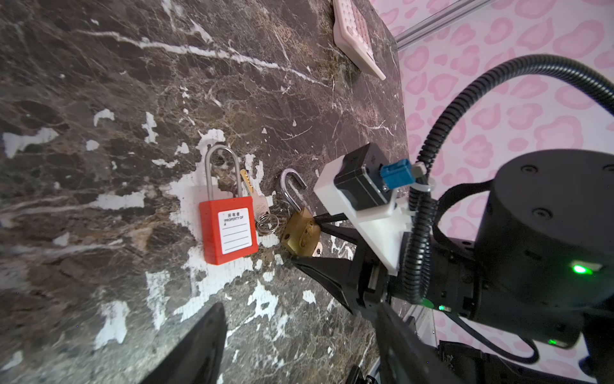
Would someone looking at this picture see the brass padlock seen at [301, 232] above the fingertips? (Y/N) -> Y.
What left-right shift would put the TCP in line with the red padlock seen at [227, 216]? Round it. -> 5 centimeters left to line up with the red padlock seen at [227, 216].
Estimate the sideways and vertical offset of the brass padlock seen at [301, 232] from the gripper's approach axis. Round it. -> To line the gripper up with the brass padlock seen at [301, 232] in its own frame, it should move 1 centimeter right and 6 centimeters down.
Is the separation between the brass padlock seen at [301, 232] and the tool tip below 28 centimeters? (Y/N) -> Y
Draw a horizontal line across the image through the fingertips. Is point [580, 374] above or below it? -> Point [580, 374] appears below the fingertips in the image.
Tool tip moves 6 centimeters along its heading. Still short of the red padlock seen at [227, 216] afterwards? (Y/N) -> Y
